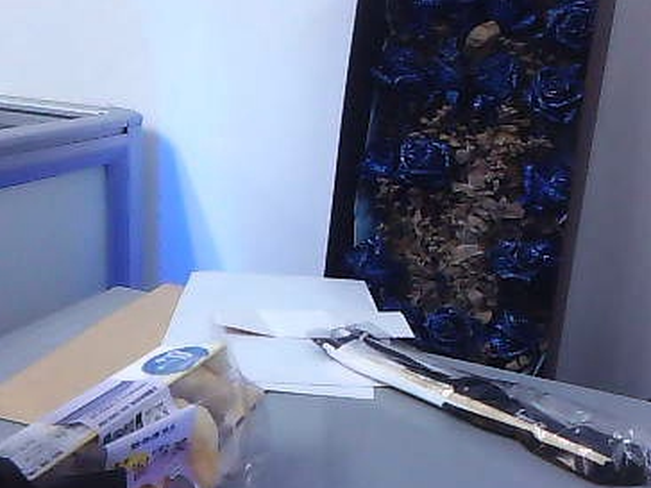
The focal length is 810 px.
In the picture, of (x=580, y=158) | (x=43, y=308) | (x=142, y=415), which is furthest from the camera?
(x=43, y=308)

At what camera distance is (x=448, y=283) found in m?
0.712

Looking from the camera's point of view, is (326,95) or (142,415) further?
(326,95)

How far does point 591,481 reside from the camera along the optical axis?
1.383ft

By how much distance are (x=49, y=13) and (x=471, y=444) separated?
2.475 ft

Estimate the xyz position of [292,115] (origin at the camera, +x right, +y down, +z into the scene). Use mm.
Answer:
(-36, -139, 876)

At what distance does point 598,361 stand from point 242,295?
389mm

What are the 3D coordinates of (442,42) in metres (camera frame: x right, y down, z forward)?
(0.106, -0.184, 0.731)

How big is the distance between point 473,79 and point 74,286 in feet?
1.518

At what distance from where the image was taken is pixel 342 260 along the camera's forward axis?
731 mm

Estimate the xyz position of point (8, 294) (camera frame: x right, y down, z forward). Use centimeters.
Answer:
(-29.7, 4.7, 77.7)

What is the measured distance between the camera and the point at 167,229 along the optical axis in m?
0.973

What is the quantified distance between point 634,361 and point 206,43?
56.0 centimetres

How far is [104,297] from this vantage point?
0.635 metres

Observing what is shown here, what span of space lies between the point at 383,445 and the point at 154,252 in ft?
1.928

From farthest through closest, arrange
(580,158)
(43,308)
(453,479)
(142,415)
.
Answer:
(43,308) > (580,158) > (453,479) > (142,415)

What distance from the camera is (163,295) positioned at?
63.7cm

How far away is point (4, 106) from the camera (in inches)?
37.68

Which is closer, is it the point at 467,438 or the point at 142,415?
the point at 142,415

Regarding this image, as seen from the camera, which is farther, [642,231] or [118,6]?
[118,6]

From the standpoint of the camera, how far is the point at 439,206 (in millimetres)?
727

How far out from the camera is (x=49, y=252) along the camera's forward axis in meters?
0.819

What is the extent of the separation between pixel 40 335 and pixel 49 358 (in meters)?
0.043
